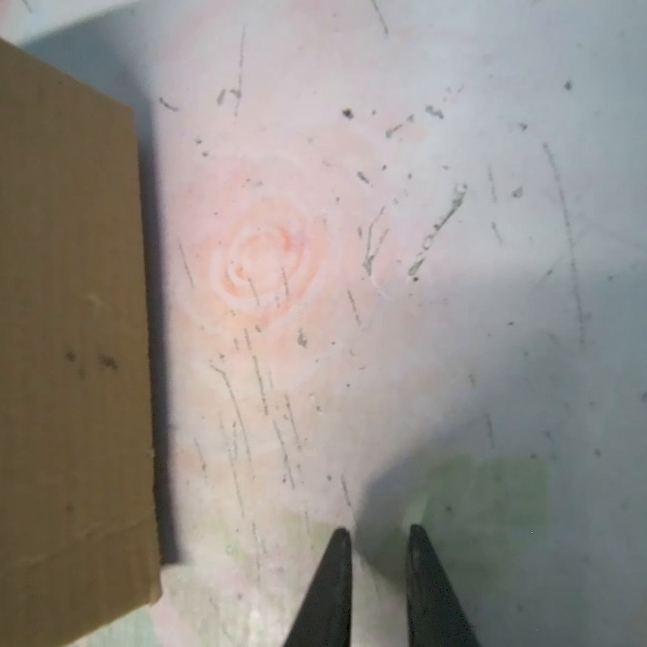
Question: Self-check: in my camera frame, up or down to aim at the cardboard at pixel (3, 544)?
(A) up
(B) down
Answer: (A)

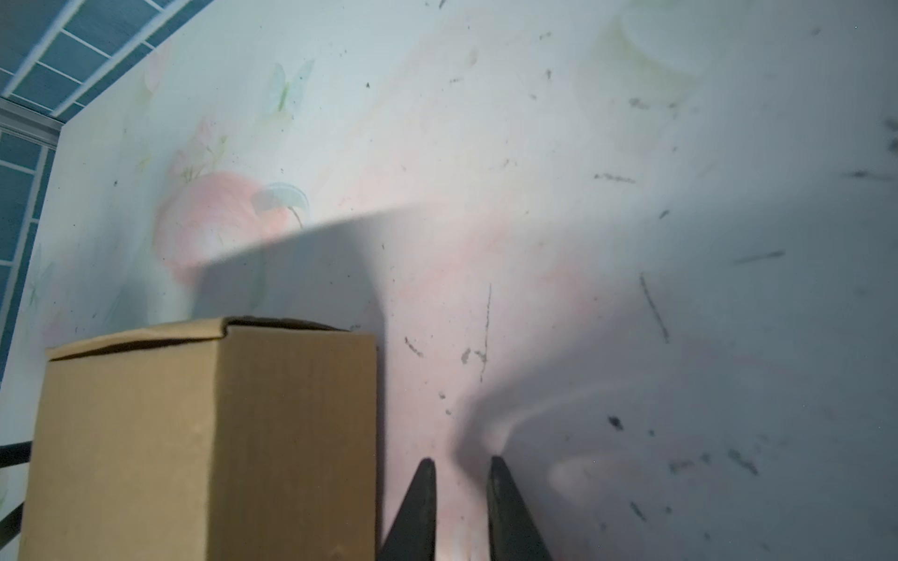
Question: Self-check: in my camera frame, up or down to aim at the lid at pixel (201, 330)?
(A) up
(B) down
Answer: (A)

